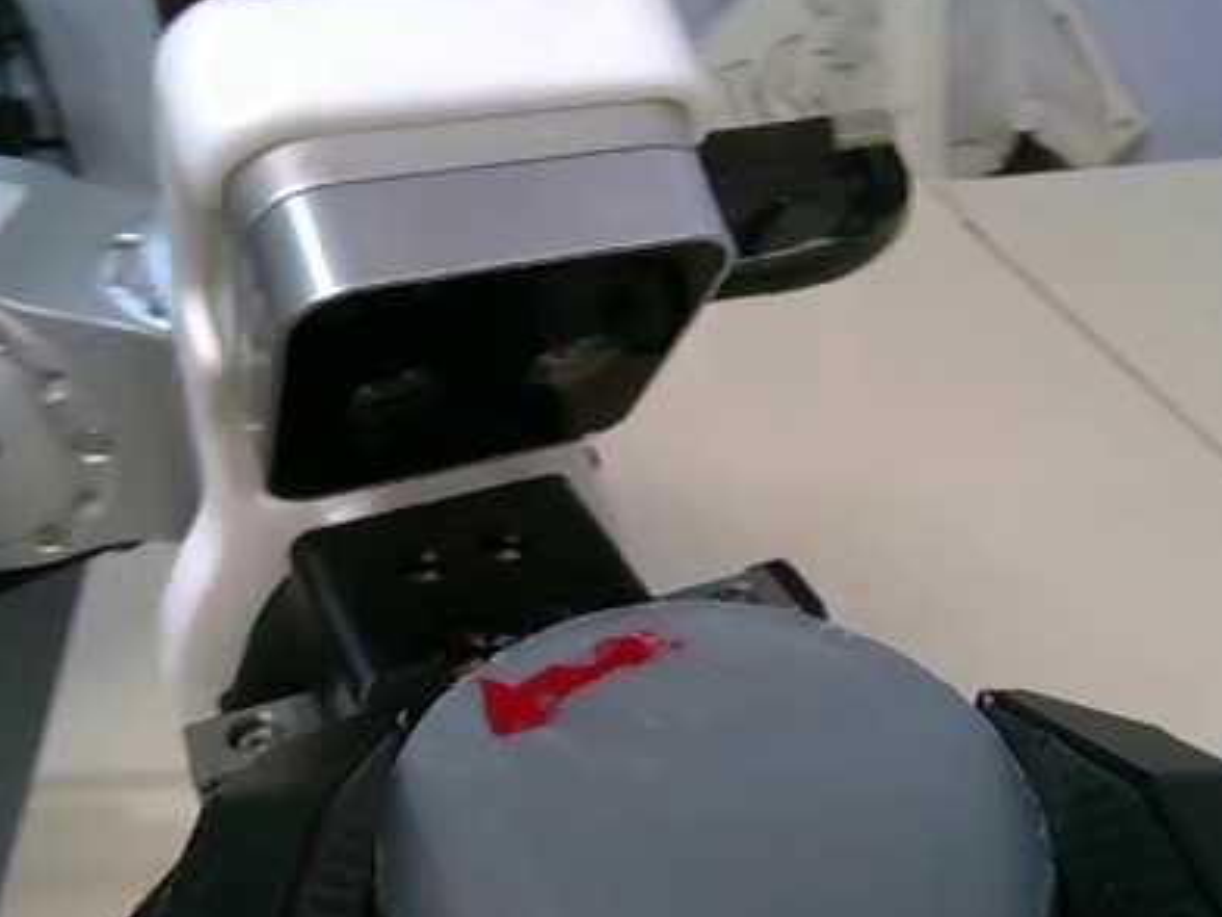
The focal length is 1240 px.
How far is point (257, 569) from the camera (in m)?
0.15
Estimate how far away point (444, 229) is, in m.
0.10
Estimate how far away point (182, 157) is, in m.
0.10
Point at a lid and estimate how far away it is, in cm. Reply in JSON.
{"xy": [715, 902], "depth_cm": 8.1}
